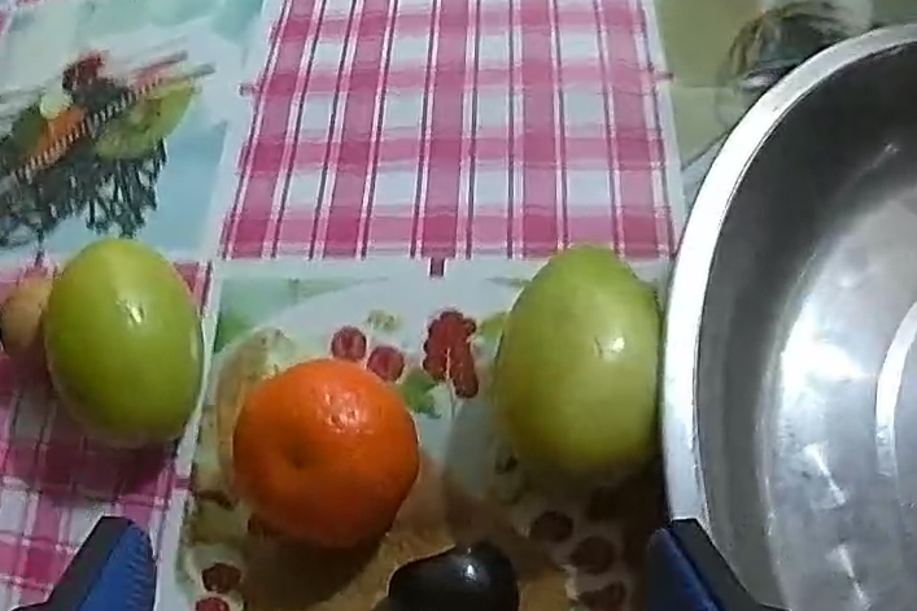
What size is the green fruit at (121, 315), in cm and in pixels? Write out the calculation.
True span ≈ 4.8 cm
Opposite edges: (121, 239), (121, 444)
Span in the image = 444 - 239 = 205 px
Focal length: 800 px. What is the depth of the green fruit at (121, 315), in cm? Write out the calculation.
Depth = focal length * true span / span in the image = 800 * 4.8 / 205 = 18.7 cm
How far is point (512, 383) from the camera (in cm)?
15.7
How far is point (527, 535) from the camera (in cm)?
17.1
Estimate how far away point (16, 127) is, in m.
0.26
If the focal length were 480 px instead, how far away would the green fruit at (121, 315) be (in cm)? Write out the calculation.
Depth = focal length * true span / span in the image = 480 * 4.8 / 205 = 11.2 cm
